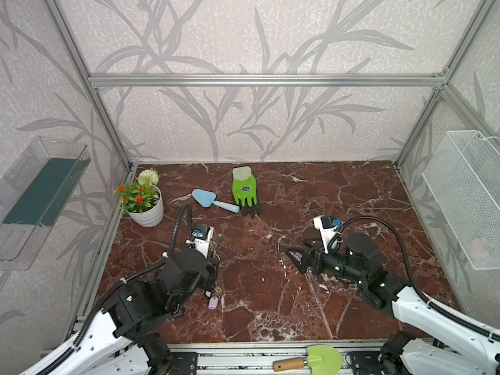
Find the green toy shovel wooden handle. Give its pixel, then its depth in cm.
(325, 356), 76.0 cm
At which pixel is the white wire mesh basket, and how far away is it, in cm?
(493, 227), 77.8 cm
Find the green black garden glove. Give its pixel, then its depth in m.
(244, 182), 1.155 m
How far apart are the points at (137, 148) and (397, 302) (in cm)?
107.7
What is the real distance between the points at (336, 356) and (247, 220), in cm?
50.0
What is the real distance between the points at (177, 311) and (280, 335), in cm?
39.3
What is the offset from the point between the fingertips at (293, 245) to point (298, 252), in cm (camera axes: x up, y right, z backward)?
0.1, -0.2, 9.1
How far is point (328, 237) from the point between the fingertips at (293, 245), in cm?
11.0
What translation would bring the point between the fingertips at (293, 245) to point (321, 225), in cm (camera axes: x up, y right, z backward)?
6.4, 5.9, 7.2
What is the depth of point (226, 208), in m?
1.071
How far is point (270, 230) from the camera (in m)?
1.021
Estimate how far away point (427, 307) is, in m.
0.532
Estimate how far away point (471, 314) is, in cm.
88.3
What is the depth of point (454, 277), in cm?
95.4
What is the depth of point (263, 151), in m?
1.229
